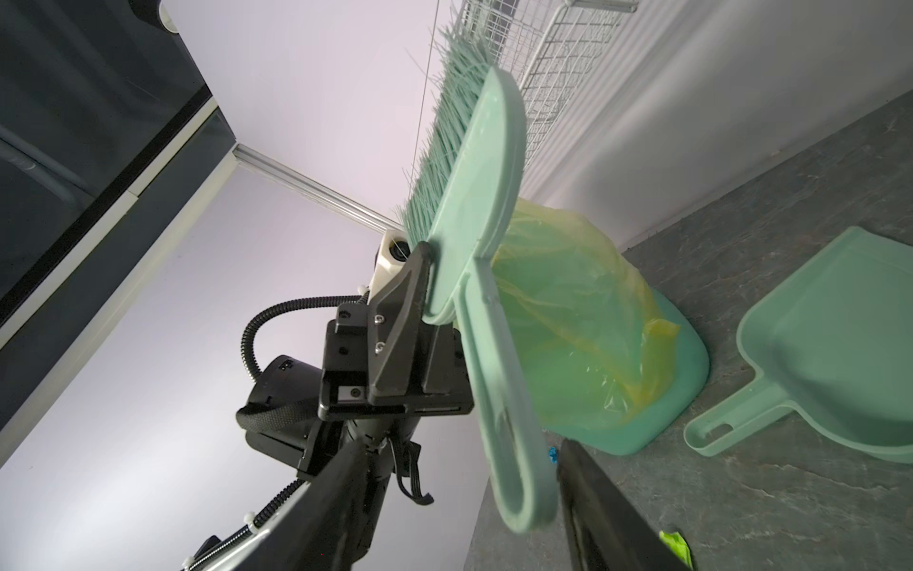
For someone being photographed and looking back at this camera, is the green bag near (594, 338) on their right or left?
left
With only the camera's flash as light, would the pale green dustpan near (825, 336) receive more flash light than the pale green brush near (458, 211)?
no
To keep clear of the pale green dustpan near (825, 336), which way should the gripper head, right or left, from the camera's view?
left
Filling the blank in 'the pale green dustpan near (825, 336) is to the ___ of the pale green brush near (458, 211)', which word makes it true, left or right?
right
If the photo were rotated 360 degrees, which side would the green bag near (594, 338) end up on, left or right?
right
